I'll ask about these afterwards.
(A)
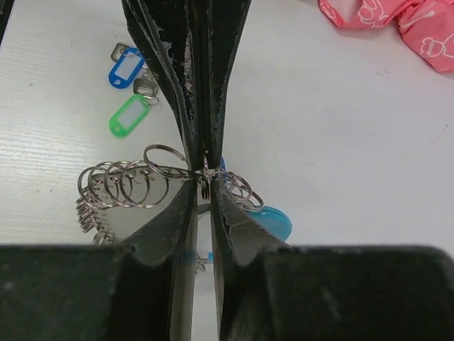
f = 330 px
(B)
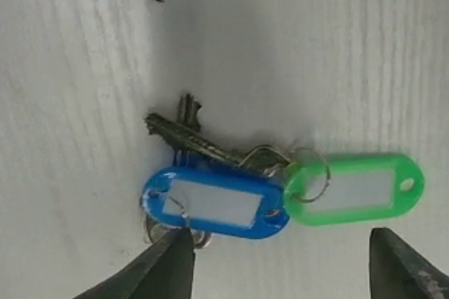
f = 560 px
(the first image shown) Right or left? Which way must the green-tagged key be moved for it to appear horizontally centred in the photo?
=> right
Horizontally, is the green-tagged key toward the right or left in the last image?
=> right
